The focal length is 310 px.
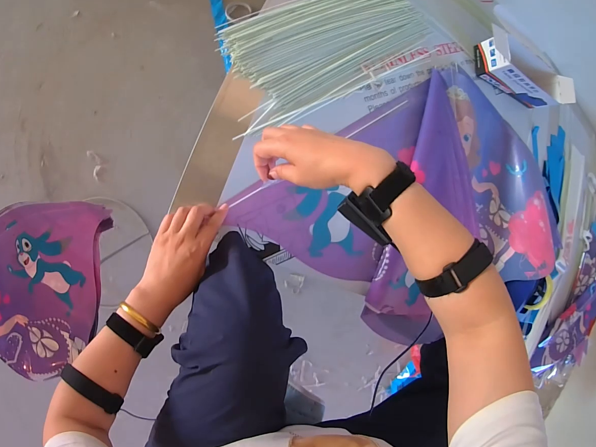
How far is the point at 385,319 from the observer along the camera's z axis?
1.699 ft

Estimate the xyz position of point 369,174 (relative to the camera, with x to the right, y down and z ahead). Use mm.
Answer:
(67, -45, 287)

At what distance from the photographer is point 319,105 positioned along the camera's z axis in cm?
45.8

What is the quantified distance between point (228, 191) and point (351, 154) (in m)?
0.208

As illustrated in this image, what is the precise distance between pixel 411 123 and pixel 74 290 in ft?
2.111

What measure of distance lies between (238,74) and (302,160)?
208mm

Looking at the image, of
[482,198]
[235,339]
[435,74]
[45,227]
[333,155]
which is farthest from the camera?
[482,198]

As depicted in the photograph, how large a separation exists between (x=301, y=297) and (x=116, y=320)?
2.362 ft

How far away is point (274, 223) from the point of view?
18.27 inches

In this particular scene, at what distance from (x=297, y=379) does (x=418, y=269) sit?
910 millimetres

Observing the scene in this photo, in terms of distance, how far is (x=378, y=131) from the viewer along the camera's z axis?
48.9 centimetres

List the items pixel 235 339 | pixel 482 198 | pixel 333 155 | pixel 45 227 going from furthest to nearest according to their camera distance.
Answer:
1. pixel 482 198
2. pixel 45 227
3. pixel 333 155
4. pixel 235 339

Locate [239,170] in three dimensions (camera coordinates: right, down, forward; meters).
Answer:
(-0.083, -0.076, 0.437)

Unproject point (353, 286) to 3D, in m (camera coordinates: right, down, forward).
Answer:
(0.095, 0.105, 0.512)

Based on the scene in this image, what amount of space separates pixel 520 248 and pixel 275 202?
0.531 m

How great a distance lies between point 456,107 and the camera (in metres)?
0.497

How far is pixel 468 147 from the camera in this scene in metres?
0.517

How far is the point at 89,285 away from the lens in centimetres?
41.8

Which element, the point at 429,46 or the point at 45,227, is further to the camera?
the point at 429,46

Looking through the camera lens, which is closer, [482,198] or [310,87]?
[310,87]

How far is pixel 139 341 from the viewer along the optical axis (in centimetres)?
30.9

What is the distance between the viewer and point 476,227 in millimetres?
541

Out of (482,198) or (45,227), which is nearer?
(45,227)
